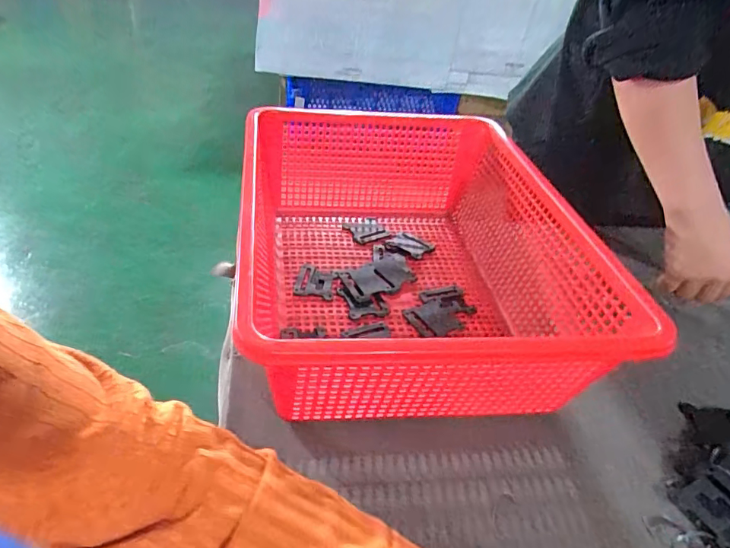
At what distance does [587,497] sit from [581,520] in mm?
22

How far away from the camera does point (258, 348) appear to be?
279 mm

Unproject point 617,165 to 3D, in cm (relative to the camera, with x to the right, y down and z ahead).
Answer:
(32.2, -13.9, 64.5)

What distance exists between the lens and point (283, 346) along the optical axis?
281mm

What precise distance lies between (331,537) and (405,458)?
0.154m

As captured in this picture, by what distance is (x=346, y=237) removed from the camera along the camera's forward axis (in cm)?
59.4

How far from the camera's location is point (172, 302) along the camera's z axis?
5.091 feet

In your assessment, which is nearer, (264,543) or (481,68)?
(264,543)

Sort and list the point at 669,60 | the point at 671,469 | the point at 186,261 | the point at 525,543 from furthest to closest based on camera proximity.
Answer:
the point at 186,261, the point at 669,60, the point at 671,469, the point at 525,543

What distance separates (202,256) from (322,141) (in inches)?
45.51

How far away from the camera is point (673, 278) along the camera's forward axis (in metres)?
0.557

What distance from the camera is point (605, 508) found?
14.99 inches

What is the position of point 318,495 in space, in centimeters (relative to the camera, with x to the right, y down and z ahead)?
(-2.5, 11.5, 24.6)

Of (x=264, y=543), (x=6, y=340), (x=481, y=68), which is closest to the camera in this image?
(x=6, y=340)

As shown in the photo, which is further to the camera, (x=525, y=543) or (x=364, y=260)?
(x=364, y=260)

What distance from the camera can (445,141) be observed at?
62.3 cm

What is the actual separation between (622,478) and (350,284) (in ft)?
0.962

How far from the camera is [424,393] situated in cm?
36.9

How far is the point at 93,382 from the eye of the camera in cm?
22.1

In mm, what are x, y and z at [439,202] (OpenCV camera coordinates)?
(105, -103, 694)

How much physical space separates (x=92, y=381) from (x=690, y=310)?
2.019 feet

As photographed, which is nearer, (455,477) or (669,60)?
(455,477)

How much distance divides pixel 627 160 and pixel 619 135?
0.128ft
